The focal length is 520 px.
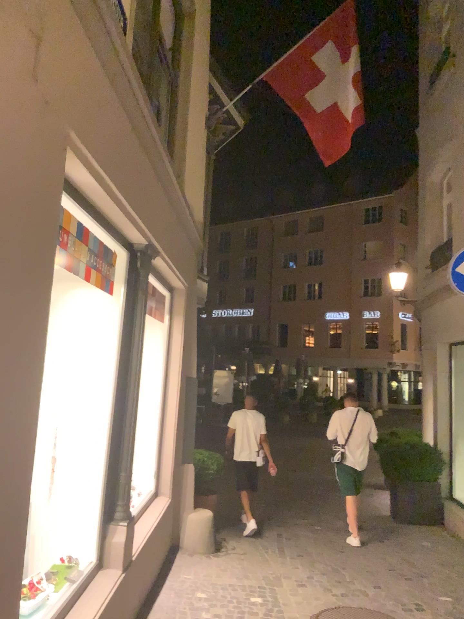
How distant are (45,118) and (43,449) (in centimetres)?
246

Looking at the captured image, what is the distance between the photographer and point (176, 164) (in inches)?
172

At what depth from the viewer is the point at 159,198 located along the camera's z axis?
3.80 meters

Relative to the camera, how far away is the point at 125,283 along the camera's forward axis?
3783 mm

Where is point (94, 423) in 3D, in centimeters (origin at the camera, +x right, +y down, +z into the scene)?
(-95, 83, 357)

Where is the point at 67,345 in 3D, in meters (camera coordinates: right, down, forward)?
(-1.15, 0.30, 3.64)

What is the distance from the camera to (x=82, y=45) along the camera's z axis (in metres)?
2.08

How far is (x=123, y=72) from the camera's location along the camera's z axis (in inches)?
101

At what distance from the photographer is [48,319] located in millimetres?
3650

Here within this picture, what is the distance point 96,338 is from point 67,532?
1.31 metres

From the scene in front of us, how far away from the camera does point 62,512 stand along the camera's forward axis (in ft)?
11.5

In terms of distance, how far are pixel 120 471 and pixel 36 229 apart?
2.38 m

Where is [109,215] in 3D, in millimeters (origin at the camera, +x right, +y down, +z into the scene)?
(-706, -505, 2984)

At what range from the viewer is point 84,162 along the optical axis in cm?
229

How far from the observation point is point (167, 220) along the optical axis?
165 inches

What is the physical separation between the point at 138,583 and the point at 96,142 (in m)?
3.24
